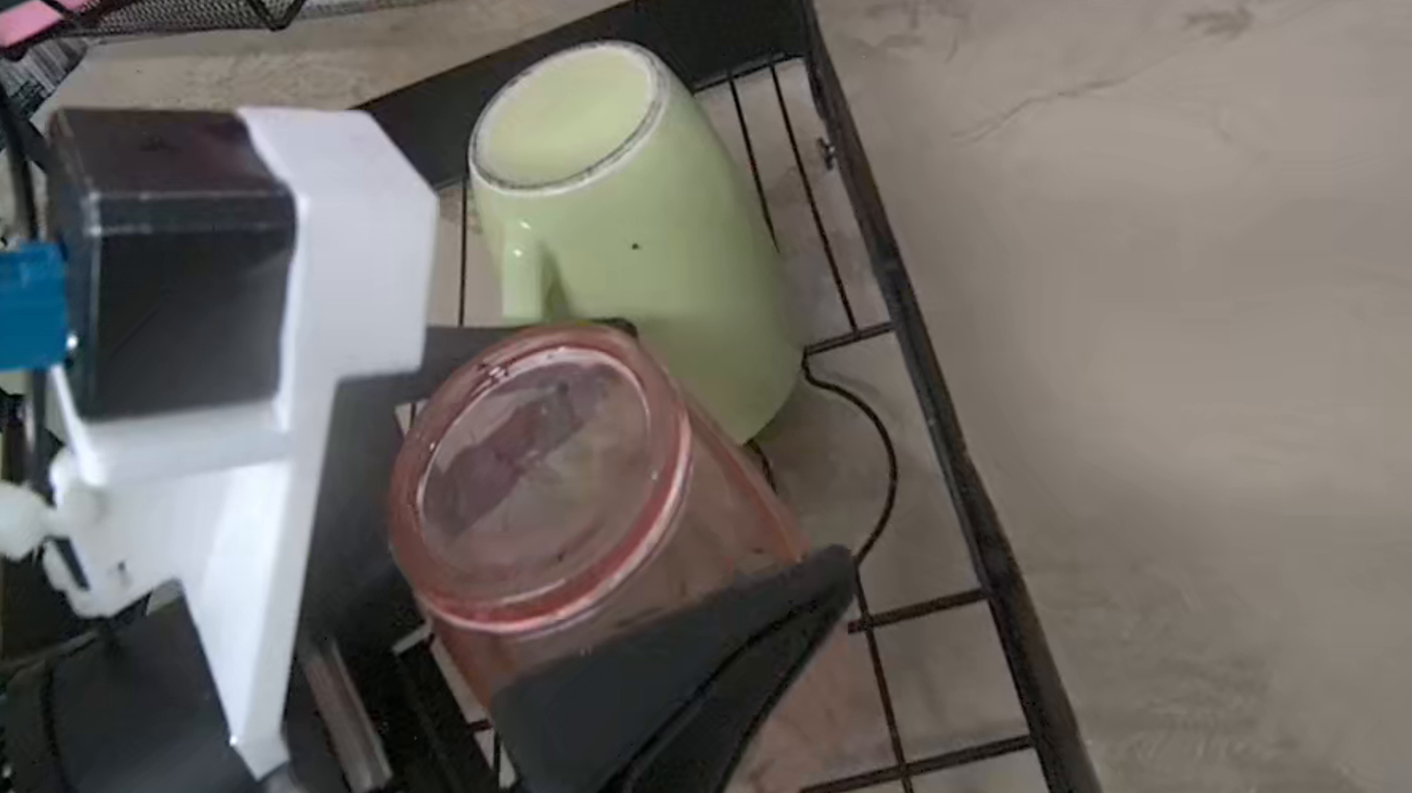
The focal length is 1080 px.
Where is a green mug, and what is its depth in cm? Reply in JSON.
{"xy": [623, 225], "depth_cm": 28.4}
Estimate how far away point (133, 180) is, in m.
0.13
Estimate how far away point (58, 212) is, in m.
0.14
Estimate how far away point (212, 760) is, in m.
0.17
